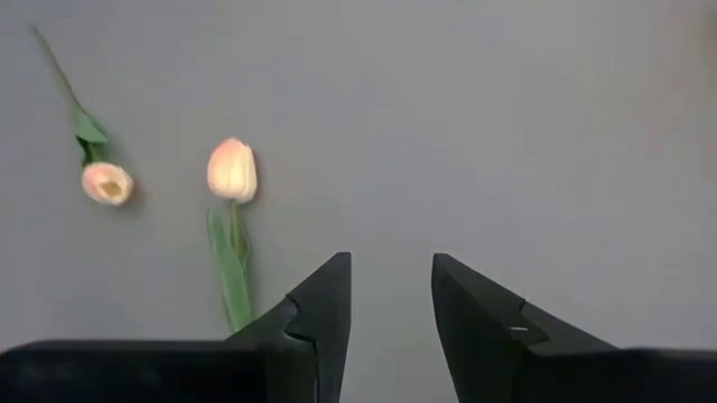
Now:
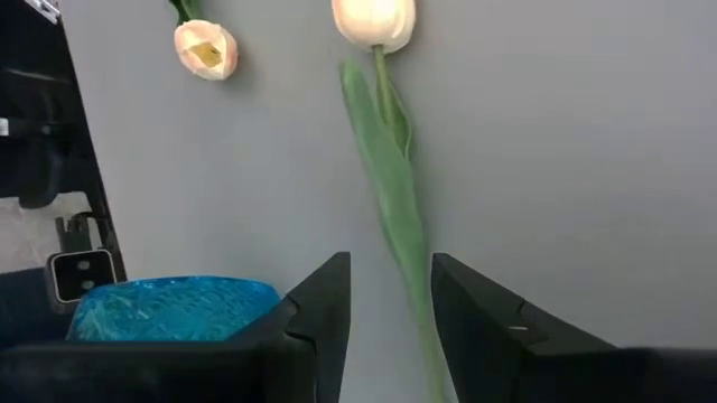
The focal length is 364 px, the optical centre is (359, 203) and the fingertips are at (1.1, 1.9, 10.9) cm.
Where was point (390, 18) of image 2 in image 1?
[241, 184]
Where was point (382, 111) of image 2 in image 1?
[232, 239]
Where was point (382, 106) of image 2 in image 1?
[232, 237]
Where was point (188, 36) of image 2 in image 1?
[100, 176]
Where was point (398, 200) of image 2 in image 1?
[235, 293]
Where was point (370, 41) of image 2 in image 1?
[228, 197]
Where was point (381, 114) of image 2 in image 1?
[231, 241]
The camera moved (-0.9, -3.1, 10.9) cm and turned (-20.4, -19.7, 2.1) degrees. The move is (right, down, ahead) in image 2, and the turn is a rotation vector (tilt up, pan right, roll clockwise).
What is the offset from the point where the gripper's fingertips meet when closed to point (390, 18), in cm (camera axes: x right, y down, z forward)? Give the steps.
In image 1: (241, 184)
Lens distortion: small, but the parallax is too slight for a reliable depth
Depth: about 14.0 cm
Right of the camera = (x - centre x) * depth / focal length = (390 - 359) * 14.0 / 364 = 1.2 cm
Down from the camera = (y - centre y) * depth / focal length = (18 - 203) * 14.0 / 364 = -7.1 cm
From the fingertips = (right, down, depth) - fingertips = (1.2, -7.1, 14.0) - (1.1, 1.9, 10.9) = (0.1, -9.0, 3.1) cm
Between the fingers? no
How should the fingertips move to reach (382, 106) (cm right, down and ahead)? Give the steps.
In image 1: (232, 237)
Lens distortion: small
Corrected for the turn = (232, 237) rotated by (20.4, 19.7, -2.1) degrees = (360, 108)
Parallax in x = 360 - 382 = -22 px
Pixels from centre = 360 - 359 = 1 px
Depth = (focal length * move right - pixels from centre * move ahead) / parallax = (364 * (-0.9) - 1 * 10.9) / (-22) = (-327.6 - 10.9) / (-22) = -338.5 / (-22) = 15.4 cm
Right of the camera = (x - centre x) * depth / focal length = (382 - 359) * 15.4 / 364 = 1.0 cm
Down from the camera = (y - centre y) * depth / focal length = (106 - 203) * 15.4 / 364 = -4.1 cm
From the fingertips = (right, down, depth) - fingertips = (1.0, -4.1, 15.4) - (1.1, 1.9, 10.9) = (-0.1, -6.0, 4.5) cm
Between the fingers? no
